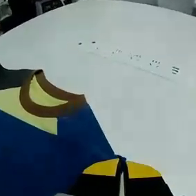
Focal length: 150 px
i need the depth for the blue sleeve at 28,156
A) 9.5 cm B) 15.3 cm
B
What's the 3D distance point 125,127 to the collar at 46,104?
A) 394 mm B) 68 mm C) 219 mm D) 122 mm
D
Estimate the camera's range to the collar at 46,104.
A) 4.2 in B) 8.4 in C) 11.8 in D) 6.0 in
B
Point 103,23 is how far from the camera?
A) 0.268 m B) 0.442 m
B
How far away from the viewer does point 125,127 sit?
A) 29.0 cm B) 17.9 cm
B
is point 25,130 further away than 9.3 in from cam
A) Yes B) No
B
